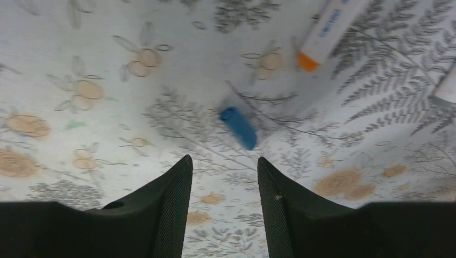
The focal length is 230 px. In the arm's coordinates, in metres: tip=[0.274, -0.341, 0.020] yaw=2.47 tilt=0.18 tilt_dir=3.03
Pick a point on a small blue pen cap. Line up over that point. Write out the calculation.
Small blue pen cap: pixel (232, 116)
Spot straight below the gripper: (223, 145)
Offset right in the picture ≈ 0.005 m
Offset up in the picture ≈ 0.029 m
Picture right, in the arm's axes = (cos(yaw), sin(yaw)) = (cos(2.47), sin(2.47)) = (-0.783, 0.622)
Picture up, in the arm's axes = (-sin(yaw), cos(yaw)) = (-0.622, -0.783)
Move = offset right * picture right + offset up * picture up = 0.005 * (-0.783, 0.622) + 0.029 * (-0.622, -0.783) = (-0.022, -0.020) m
Goal = tip + move = (0.274, -0.341) + (-0.022, -0.020) = (0.252, -0.361) m
Distance to move = sqrt((-0.022)^2 + (-0.020)^2) = 0.030 m
Already lined up (within 0.02 m)? 0.030 >= 0.02, so no
